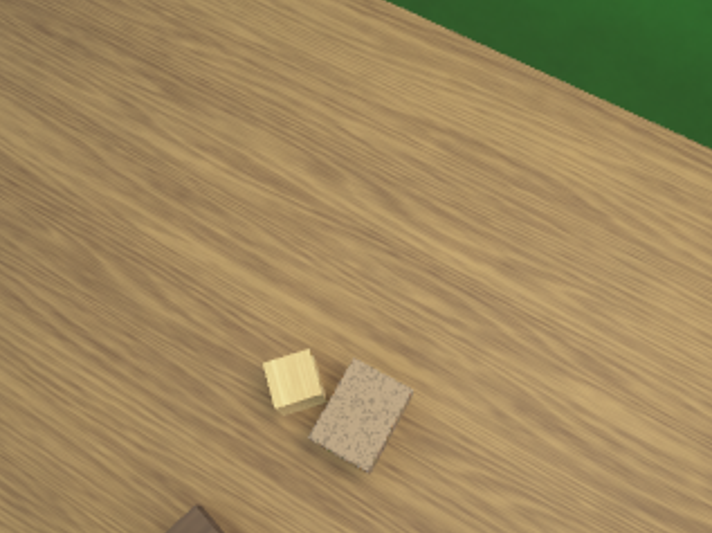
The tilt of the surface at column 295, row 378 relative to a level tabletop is 0 degrees.
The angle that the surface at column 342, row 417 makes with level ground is 0 degrees.
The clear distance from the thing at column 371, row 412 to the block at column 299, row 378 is 0.5 centimetres.
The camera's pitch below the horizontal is 68 degrees.
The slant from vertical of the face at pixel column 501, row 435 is 90 degrees.
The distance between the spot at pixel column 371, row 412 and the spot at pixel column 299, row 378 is 5.1 centimetres.
